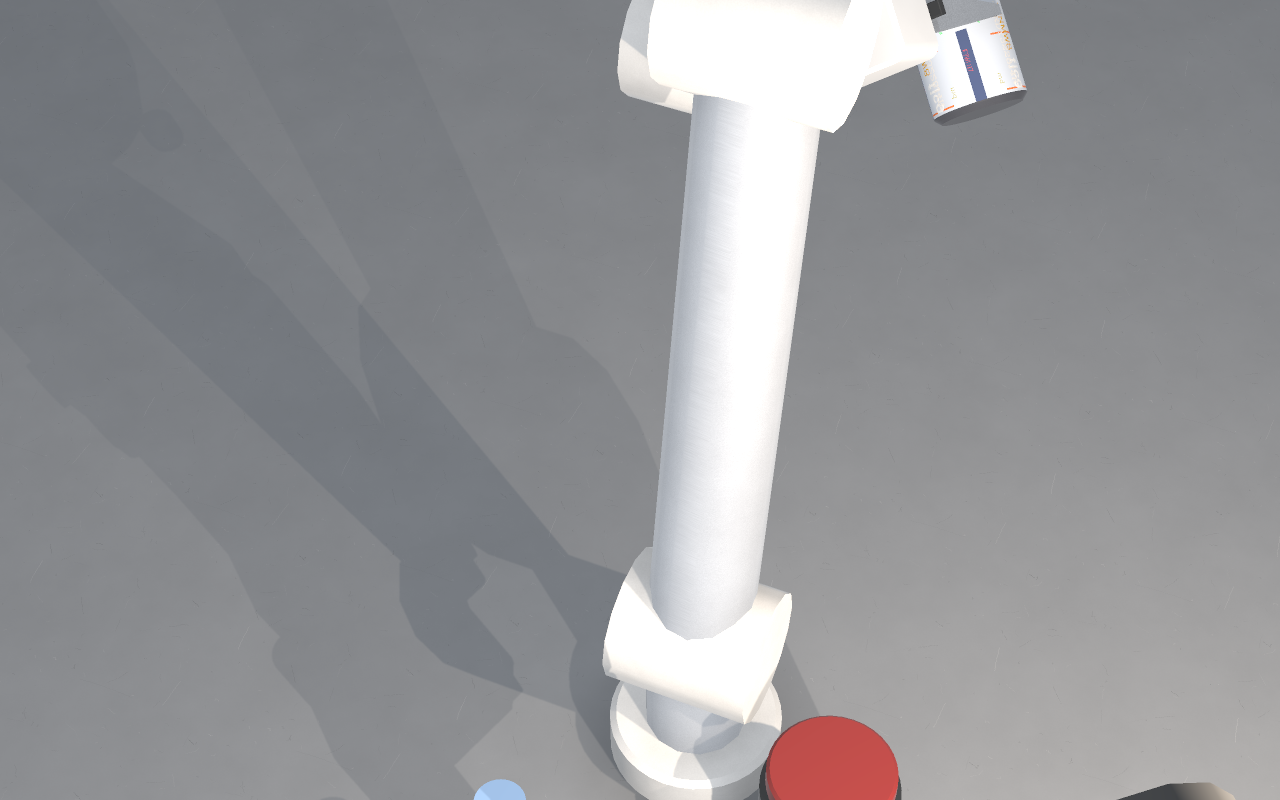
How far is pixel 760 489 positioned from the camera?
3.971 ft

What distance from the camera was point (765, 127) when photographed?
104.5 centimetres

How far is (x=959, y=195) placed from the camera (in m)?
1.732

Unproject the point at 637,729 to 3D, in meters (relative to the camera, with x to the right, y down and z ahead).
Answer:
(-0.002, 0.205, 1.369)

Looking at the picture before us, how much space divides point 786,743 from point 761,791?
0.103ft

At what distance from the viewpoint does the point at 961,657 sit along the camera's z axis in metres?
1.446

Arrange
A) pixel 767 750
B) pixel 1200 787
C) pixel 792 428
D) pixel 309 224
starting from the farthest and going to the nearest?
1. pixel 309 224
2. pixel 792 428
3. pixel 767 750
4. pixel 1200 787

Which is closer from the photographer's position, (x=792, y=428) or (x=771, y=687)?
(x=771, y=687)

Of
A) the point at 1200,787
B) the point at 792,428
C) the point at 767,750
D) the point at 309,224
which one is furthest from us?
the point at 309,224

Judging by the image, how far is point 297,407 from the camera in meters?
1.590

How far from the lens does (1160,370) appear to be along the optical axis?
161.1cm

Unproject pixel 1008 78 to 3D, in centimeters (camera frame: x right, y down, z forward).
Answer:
(24.9, -21.7, 148.5)

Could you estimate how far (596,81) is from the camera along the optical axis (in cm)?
182.3

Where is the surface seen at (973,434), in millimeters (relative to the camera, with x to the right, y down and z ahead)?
(238, 25, 1571)

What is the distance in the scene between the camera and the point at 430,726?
1.412 meters

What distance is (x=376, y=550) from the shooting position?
59.25 inches

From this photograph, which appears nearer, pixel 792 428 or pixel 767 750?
pixel 767 750

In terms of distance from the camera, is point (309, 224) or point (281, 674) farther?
point (309, 224)

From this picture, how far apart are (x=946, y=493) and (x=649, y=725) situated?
0.300 m

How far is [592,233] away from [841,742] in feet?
1.861

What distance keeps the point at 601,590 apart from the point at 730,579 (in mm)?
251

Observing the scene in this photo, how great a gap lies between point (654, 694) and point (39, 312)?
611 millimetres

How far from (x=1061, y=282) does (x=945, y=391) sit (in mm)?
147
